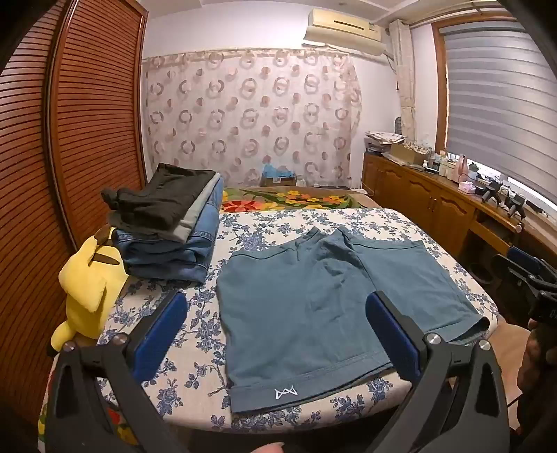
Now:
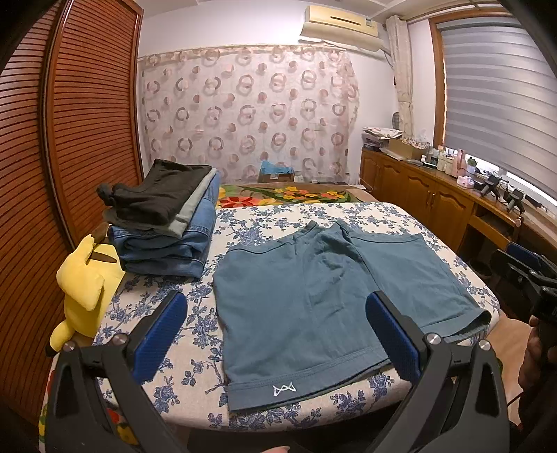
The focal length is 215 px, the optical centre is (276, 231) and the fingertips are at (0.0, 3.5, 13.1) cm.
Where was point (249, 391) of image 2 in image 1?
[251, 394]
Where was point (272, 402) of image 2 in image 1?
[274, 405]
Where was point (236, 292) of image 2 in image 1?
[238, 297]
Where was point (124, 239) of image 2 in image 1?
[128, 243]
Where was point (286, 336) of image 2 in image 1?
[287, 341]
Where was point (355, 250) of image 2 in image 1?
[356, 256]
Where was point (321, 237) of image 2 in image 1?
[323, 243]
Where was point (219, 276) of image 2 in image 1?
[222, 281]
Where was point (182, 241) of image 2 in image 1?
[186, 246]
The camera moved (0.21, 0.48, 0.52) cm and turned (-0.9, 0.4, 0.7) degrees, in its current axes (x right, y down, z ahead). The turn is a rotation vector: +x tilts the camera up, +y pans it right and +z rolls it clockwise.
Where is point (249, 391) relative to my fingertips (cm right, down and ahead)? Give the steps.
Match in image 1: (251, 394)
Lens distortion: too large to triangulate
Estimated depth: about 15.9 cm
Right of the camera: about -2.6 cm
Down from the camera: about 15.0 cm
From the fingertips = (right, down, depth) - fingertips = (-2.6, 15.0, 15.9) - (0.0, 3.5, 13.1) = (-2.6, 11.5, 2.8) cm
Between the fingers? no
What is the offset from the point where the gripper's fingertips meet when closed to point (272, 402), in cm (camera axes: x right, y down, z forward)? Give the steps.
Match in image 1: (274, 405)
Lens distortion: too large to triangulate
Estimated depth: about 15.3 cm
Right of the camera: about -0.4 cm
Down from the camera: about 15.9 cm
From the fingertips = (right, down, depth) - fingertips = (-0.4, 15.9, 15.3) - (0.0, 3.5, 13.1) = (-0.4, 12.4, 2.2) cm
Between the fingers? no
